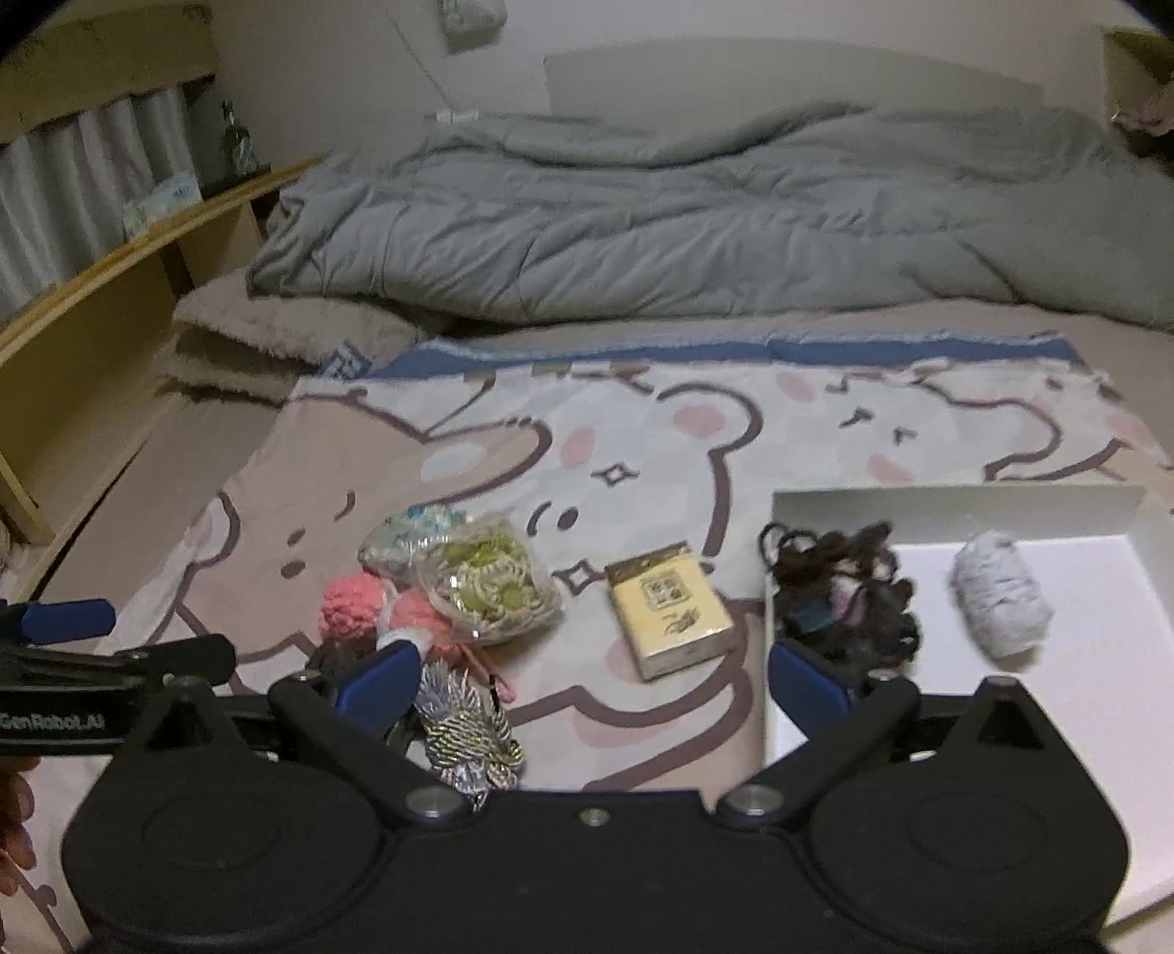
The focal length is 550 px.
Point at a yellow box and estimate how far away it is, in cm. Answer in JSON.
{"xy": [668, 617], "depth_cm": 29.3}
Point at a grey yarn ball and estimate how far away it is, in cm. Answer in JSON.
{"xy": [1002, 602], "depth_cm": 23.6}
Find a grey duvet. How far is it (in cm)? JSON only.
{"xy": [698, 212], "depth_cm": 67.7}
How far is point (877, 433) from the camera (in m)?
0.421
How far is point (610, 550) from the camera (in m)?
0.370
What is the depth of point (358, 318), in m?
0.663
